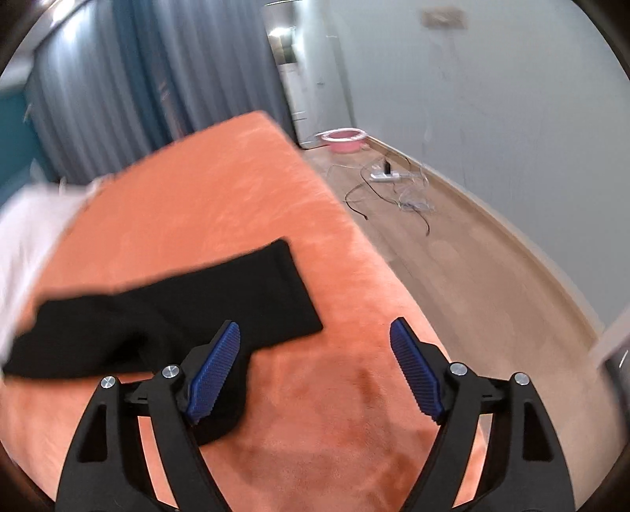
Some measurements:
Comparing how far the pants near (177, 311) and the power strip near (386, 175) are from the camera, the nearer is the pants.
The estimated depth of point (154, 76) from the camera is 122.3cm.
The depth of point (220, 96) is 154.5cm.
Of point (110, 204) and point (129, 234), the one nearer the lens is point (129, 234).
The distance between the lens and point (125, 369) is 17.6cm.
